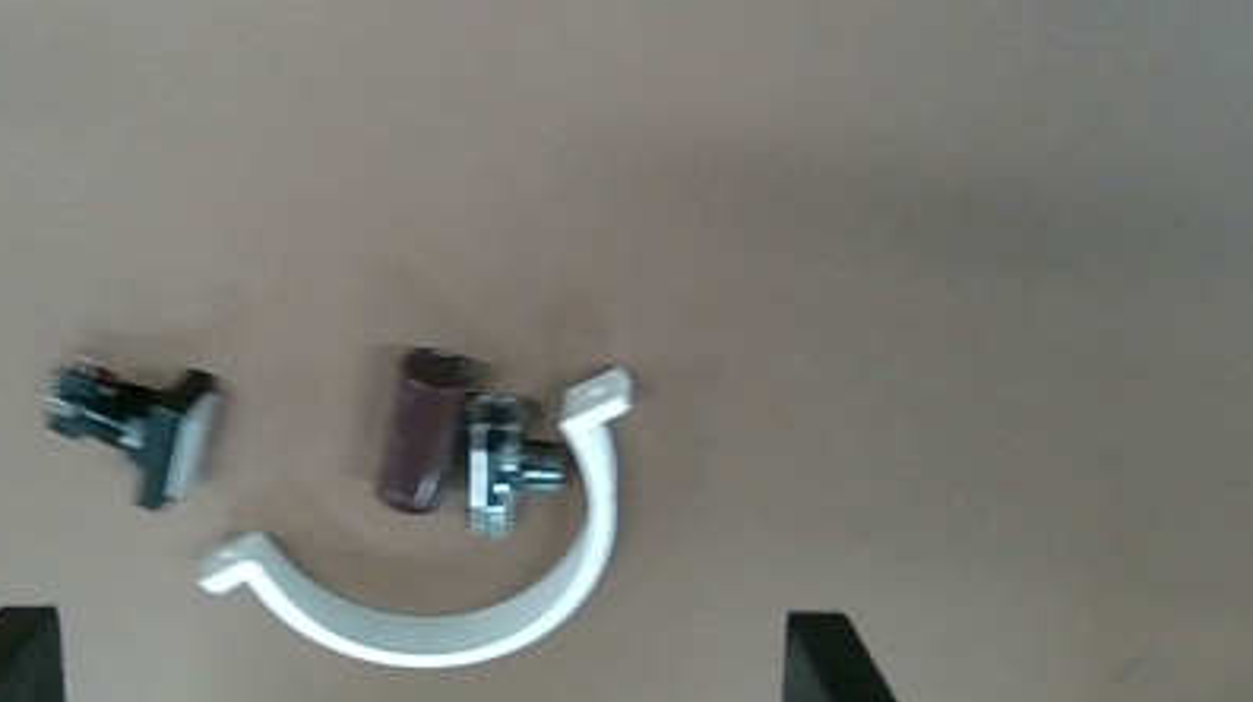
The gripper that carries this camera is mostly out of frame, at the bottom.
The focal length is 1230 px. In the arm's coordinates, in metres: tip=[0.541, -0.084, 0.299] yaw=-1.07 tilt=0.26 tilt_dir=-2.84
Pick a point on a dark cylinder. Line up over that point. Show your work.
Dark cylinder: at (438, 377)
Where the gripper would land: (513, 102)
Error right in the picture ~ -0.030 m
Error up in the picture ~ -0.108 m
Picture right, in the arm's axes = (cos(yaw), sin(yaw)) = (cos(-1.07), sin(-1.07)) = (0.480, -0.877)
Picture up, in the arm's axes = (-sin(yaw), cos(yaw)) = (0.877, 0.480)
Move = error right * picture right + error up * picture up = -0.030 * (0.480, -0.877) + (-0.108) * (0.877, 0.480) = (-0.109, -0.026) m
New position = tip + move = (0.541, -0.084) + (-0.109, -0.026) = (0.432, -0.110) m
Length of the move = sqrt((-0.109)**2 + (-0.026)**2) = 0.112 m
Lined up already (within 0.02 m)? 0.112 >= 0.02, so no
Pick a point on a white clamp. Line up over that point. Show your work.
White clamp: at (422, 643)
Where the gripper would land: (513, 102)
Error right in the picture ~ -0.043 m
Error up in the picture ~ -0.239 m
Picture right, in the arm's axes = (cos(yaw), sin(yaw)) = (cos(-1.07), sin(-1.07)) = (0.480, -0.877)
Picture up, in the arm's axes = (-sin(yaw), cos(yaw)) = (0.877, 0.480)
Move = error right * picture right + error up * picture up = -0.043 * (0.480, -0.877) + (-0.239) * (0.877, 0.480) = (-0.230, -0.077) m
New position = tip + move = (0.541, -0.084) + (-0.230, -0.077) = (0.311, -0.161) m
Length of the move = sqrt((-0.230)**2 + (-0.077)**2) = 0.243 m
Lined up already (within 0.02 m)? 0.243 >= 0.02, so no
